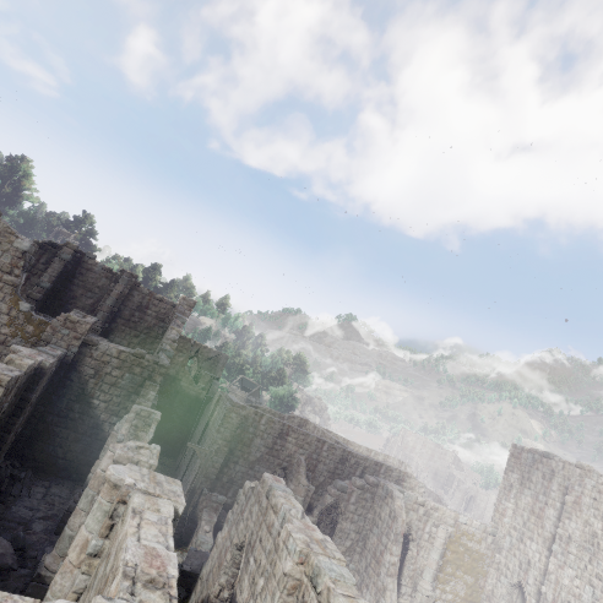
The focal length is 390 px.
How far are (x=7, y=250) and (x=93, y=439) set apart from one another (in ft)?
35.8

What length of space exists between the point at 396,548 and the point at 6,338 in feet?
77.3

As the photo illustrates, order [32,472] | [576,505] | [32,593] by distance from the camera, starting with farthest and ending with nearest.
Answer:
[576,505], [32,472], [32,593]

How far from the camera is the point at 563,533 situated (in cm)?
2314

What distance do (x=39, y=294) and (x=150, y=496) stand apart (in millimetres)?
25054

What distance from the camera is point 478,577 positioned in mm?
26216

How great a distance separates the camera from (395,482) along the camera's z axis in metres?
29.7

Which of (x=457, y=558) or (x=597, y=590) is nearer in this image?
(x=597, y=590)

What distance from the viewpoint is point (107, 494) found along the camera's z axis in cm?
795

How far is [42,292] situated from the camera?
27586 millimetres

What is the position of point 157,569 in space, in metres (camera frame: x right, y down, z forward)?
(-2.01, 3.74, 5.51)

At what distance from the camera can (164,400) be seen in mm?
38061

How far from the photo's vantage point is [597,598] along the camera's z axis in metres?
20.6

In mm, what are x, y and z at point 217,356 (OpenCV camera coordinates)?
(-9685, 6342, 45287)

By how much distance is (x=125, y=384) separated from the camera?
22.0 m

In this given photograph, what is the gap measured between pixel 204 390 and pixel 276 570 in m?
31.1

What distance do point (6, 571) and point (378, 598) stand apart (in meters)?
17.2

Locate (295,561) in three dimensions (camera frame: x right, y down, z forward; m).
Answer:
(-0.13, 5.93, 8.98)

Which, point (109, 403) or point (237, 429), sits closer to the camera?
point (109, 403)

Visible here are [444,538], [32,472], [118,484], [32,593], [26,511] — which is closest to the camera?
[118,484]

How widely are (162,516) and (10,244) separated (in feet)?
64.4

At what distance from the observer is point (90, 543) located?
7532 millimetres

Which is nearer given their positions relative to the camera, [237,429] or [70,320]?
[70,320]
